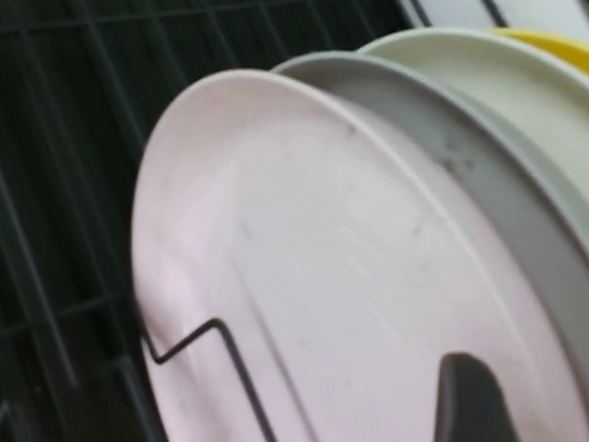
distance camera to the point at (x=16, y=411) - 28 centimetres
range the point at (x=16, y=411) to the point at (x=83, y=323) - 4 centimetres
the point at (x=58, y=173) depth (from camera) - 32 centimetres
